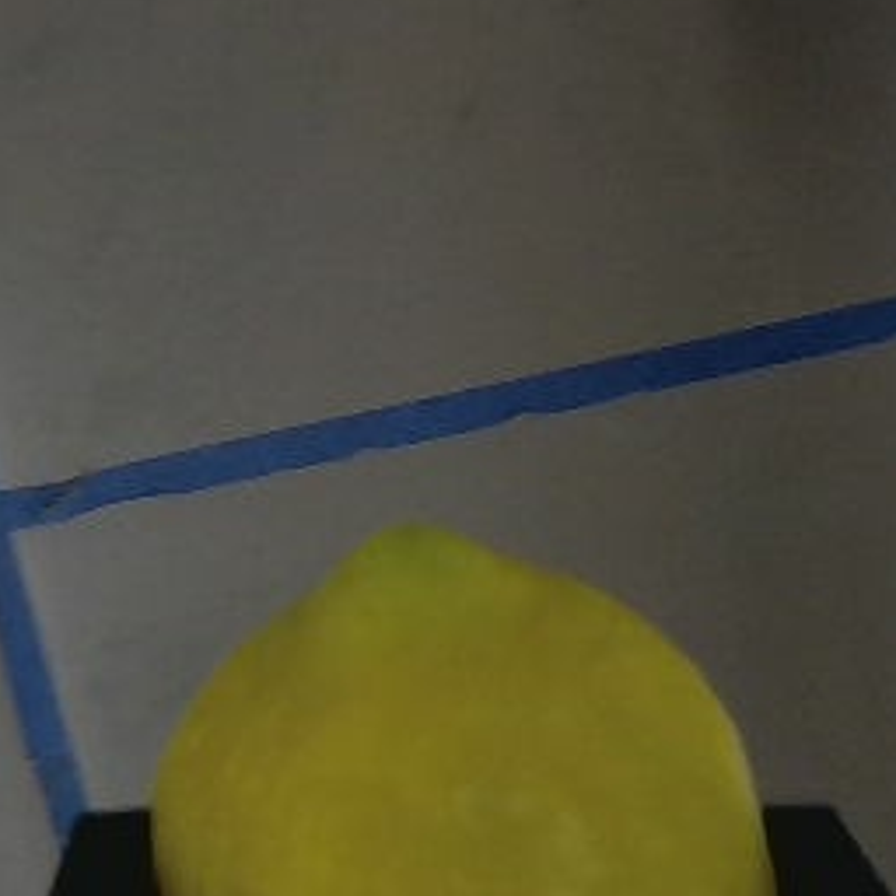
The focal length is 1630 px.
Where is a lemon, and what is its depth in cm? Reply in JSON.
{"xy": [460, 859], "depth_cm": 12.5}
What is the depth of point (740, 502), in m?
0.372
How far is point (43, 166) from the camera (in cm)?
33.8
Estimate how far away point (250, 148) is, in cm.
34.0
